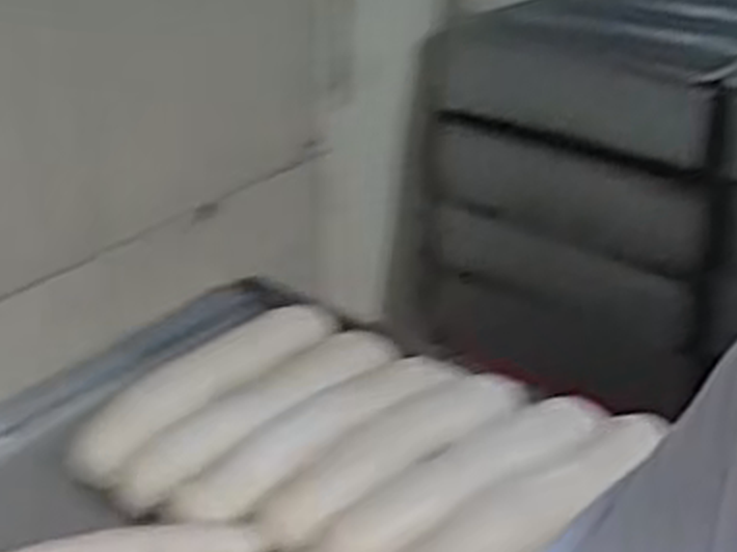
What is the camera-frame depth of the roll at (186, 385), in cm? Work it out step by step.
Edge pixels: (71, 468), (311, 305)
Actual span across the line of sight ≈ 25.4 cm
Apparent span = √((311 - 71)² + (468 - 305)²) = 290 px
Focal length ≈ 1150 px
Distance = focal length × actual span / apparent span = 1150 × 25.4 / 290 = 100.7 cm
